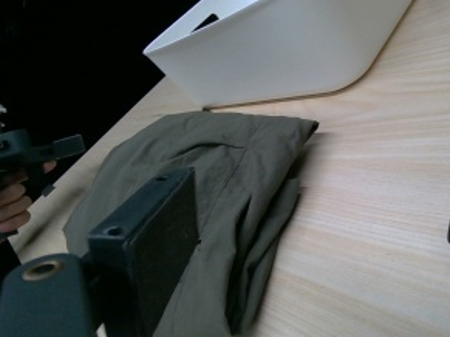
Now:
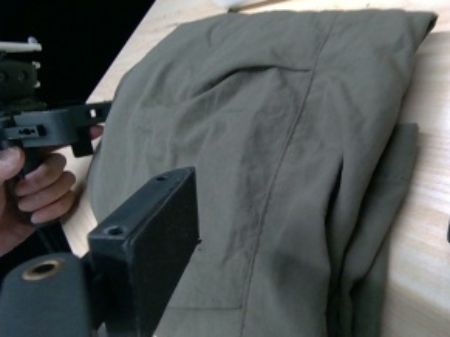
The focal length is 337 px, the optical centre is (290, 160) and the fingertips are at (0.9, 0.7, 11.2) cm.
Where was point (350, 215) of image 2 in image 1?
[251, 227]
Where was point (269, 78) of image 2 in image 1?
[219, 150]
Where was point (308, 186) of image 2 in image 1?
[230, 210]
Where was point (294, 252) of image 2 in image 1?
[216, 247]
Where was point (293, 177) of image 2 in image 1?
[223, 205]
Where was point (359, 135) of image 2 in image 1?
[261, 181]
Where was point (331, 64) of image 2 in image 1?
[255, 144]
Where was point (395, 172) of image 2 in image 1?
[282, 206]
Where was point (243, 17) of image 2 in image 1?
[209, 114]
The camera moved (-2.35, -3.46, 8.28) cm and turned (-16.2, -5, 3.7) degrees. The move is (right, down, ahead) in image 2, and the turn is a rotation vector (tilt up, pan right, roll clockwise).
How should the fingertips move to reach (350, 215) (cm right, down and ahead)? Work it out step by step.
In image 1: (251, 227)
Lens distortion: small
Without the rotation = (251, 227) rotated by (16.2, 5, -3.7) degrees = (282, 132)
Parallax in y = 132 − 215 = -83 px
Pixels from centre = 132 − 160 = -28 px
Depth = (focal length × move down − pixels from centre × move ahead) / parallax = (337 × (-3.46) − (-28) × 8.28) / (-83) = (-1166.02 − (-231.84)) / (-83) = -934.18 / (-83) = 11.3 cm
Right of the camera = (x − centre x) × depth / focal length = (350 − 290) × 11.3 / 337 = 2.0 cm
Down from the camera = (y − centre y) × depth / focal length = (215 − 160) × 11.3 / 337 = 1.8 cm
From the fingertips = (right, down, depth) − fingertips = (2.0, 1.8, 11.3) − (0.9, 0.7, 11.2) = (1.1, 1.1, 0.1) cm
Between the fingers? maybe
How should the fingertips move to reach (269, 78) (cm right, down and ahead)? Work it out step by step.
In image 1: (219, 150)
Lens distortion: small
Without the rotation = (219, 150) rotated by (16.2, 5, -3.7) degrees = (243, 56)
Parallax in x = 243 − 269 = -26 px
Pixels from centre = 243 − 290 = -47 px
Depth = (focal length × move right − pixels from centre × move ahead) / parallax = (337 × (-2.35) − (-47) × 8.28) / (-26) = (-791.95 − (-389.16)) / (-26) = -402.79 / (-26) = 15.5 cm
Right of the camera = (x − centre x) × depth / focal length = (269 − 290) × 15.5 / 337 = -1.0 cm
Down from the camera = (y − centre y) × depth / focal length = (78 − 160) × 15.5 / 337 = -3.8 cm
From the fingertips = (right, down, depth) − fingertips = (-1.0, -3.8, 15.5) − (0.9, 0.7, 11.2) = (-1.9, -4.5, 4.3) cm
Between the fingers? no
